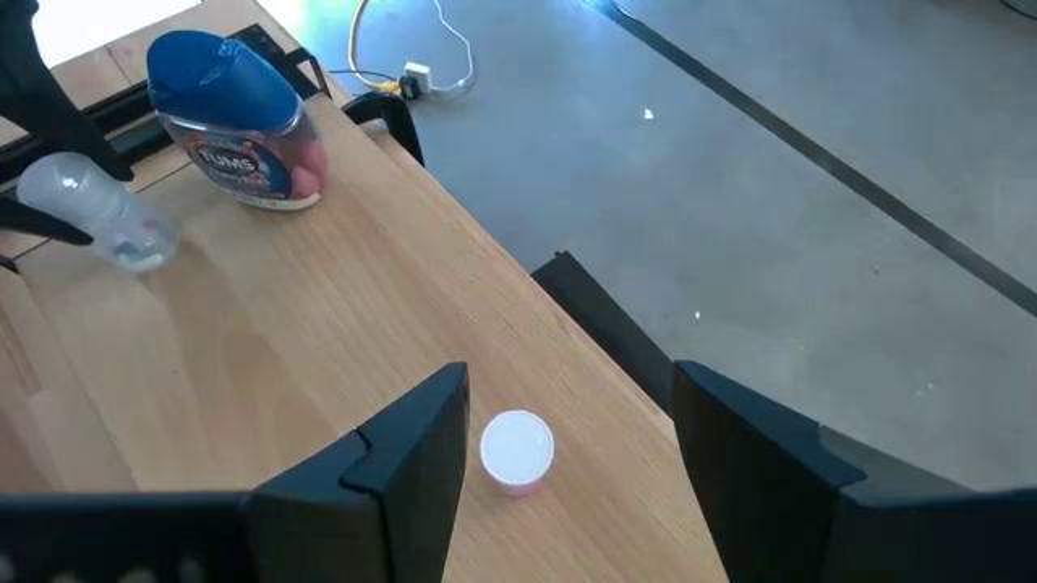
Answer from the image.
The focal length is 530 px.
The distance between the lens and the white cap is 186 millimetres.
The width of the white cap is 26 millimetres.
